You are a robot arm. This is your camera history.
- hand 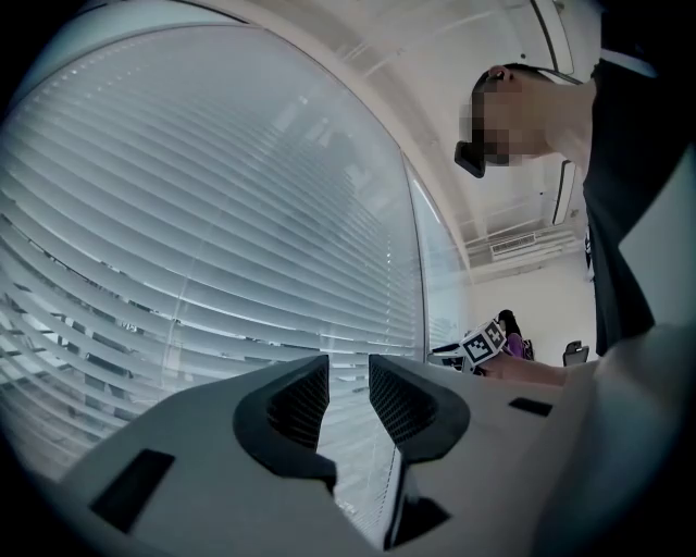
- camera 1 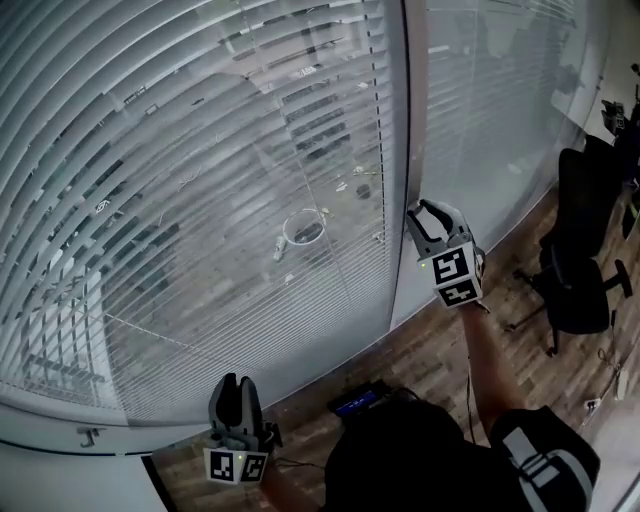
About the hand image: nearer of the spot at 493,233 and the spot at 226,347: The spot at 226,347
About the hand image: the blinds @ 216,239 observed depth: 151 mm
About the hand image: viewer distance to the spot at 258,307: 172 mm
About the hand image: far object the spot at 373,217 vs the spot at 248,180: The spot at 373,217
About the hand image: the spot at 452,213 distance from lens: 2332 mm
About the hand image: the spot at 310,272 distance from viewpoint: 234 mm
